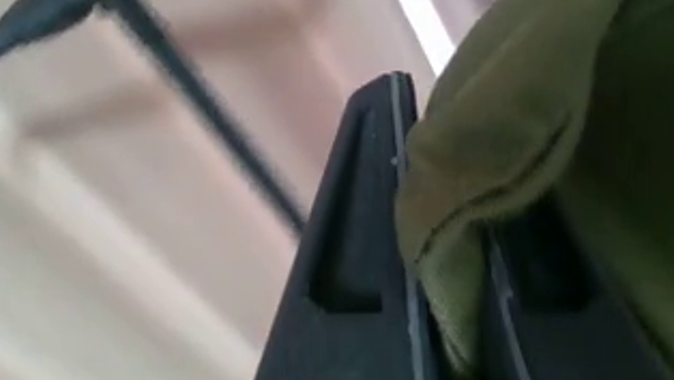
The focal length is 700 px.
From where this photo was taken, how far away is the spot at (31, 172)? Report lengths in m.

0.763 meters

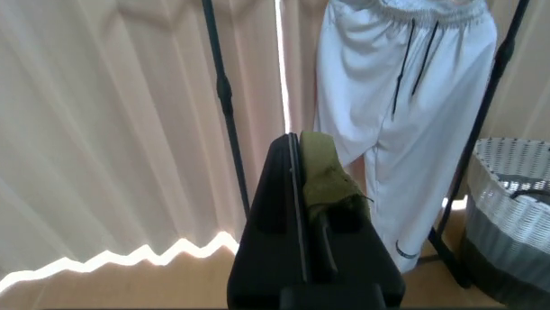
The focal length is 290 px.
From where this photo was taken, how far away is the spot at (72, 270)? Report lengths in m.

1.370 meters

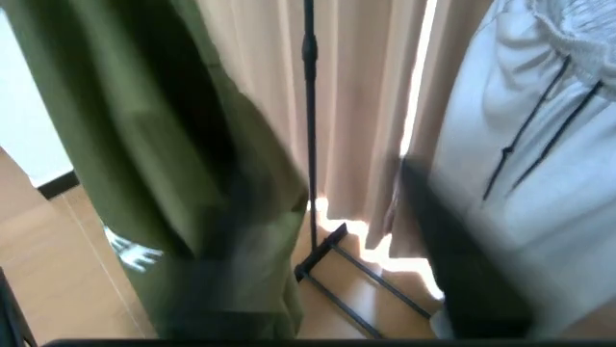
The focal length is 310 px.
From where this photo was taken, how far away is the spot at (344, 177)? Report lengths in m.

1.072 meters

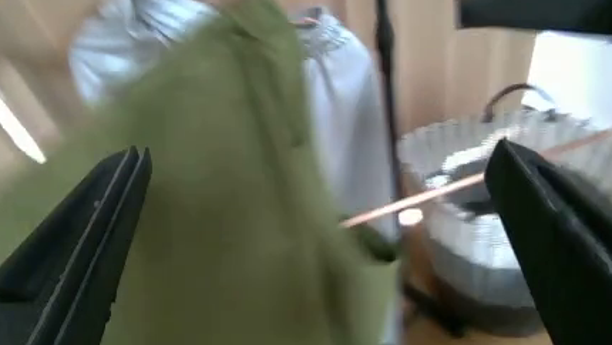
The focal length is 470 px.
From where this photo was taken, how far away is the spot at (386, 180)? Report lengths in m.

0.661 meters

